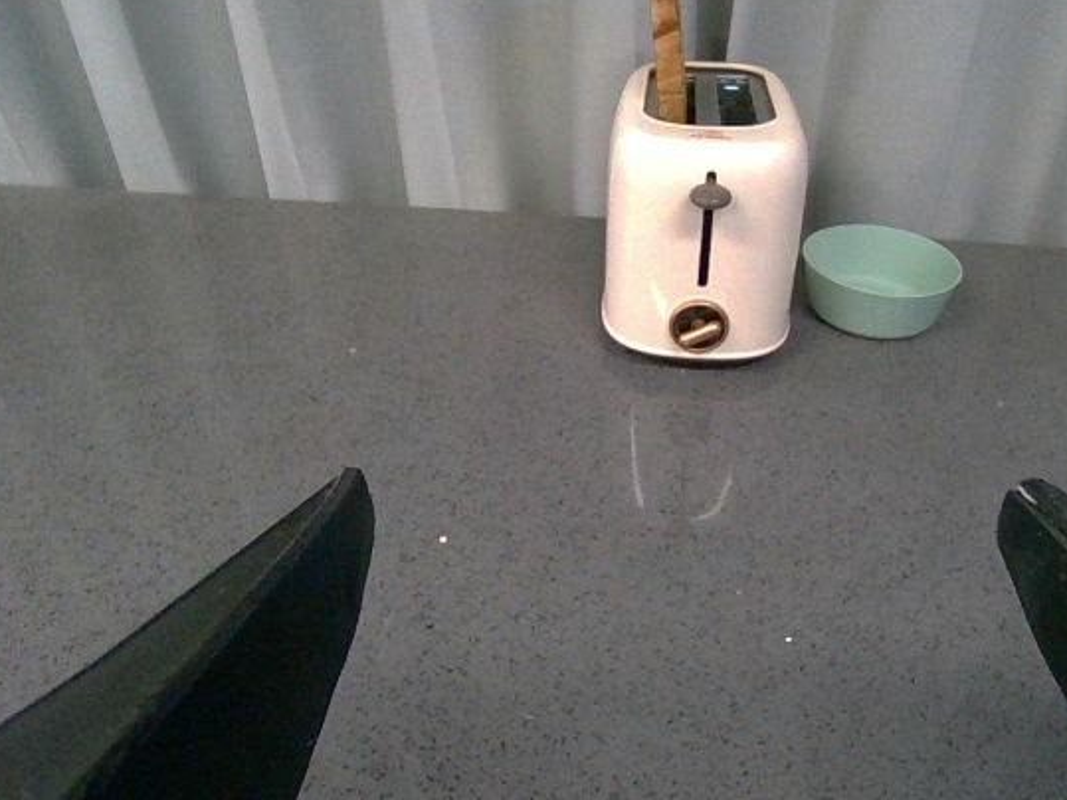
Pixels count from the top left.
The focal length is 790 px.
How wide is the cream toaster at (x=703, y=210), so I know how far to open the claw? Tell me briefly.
Something like 123 millimetres.
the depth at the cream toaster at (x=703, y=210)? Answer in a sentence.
The cream toaster at (x=703, y=210) sits about 477 millimetres away.
